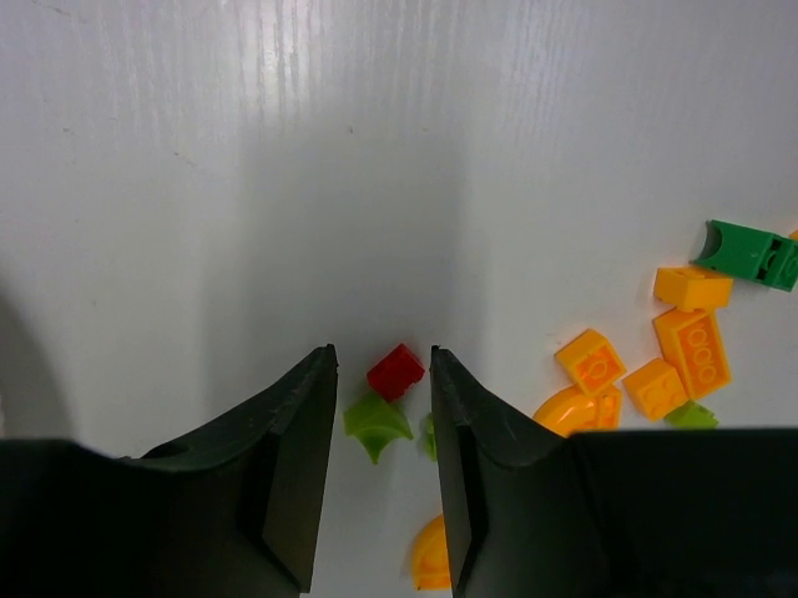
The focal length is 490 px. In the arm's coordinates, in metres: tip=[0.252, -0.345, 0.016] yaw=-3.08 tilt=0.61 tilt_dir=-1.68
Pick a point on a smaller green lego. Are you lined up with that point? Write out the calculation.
Smaller green lego: pixel (375, 422)
Going straight down, the gripper lands at: (379, 351)
Offset right in the picture ≈ -0.002 m
Offset up in the picture ≈ -0.020 m
Picture right, in the arm's axes = (cos(yaw), sin(yaw)) = (cos(-3.08), sin(-3.08)) = (-0.998, -0.062)
Picture up, in the arm's axes = (-sin(yaw), cos(yaw)) = (0.062, -0.998)
Move = offset right * picture right + offset up * picture up = -0.002 * (-0.998, -0.062) + (-0.020) * (0.062, -0.998) = (0.001, 0.020) m
Goal = tip + move = (0.252, -0.345) + (0.001, 0.020) = (0.253, -0.325) m
Distance to move = sqrt(0.001^2 + 0.020^2) = 0.02002 m
Lined up (within 0.02 m)? 0.02002 >= 0.02, so no
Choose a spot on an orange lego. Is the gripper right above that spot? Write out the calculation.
Orange lego: pixel (691, 343)
Going straight down, the gripper lands at: (379, 351)
Offset right in the picture ≈ 0.105 m
Offset up in the picture ≈ 0.000 m
Picture right, in the arm's axes = (cos(yaw), sin(yaw)) = (cos(-3.08), sin(-3.08)) = (-0.998, -0.062)
Picture up, in the arm's axes = (-sin(yaw), cos(yaw)) = (0.062, -0.998)
Move = offset right * picture right + offset up * picture up = 0.105 * (-0.998, -0.062) + 0.000 * (0.062, -0.998) = (-0.105, -0.007) m
Goal = tip + move = (0.252, -0.345) + (-0.105, -0.007) = (0.147, -0.352) m
Distance to move = sqrt((-0.105)^2 + (-0.007)^2) = 0.105 m
Lined up (within 0.02 m)? 0.105 >= 0.02, so no
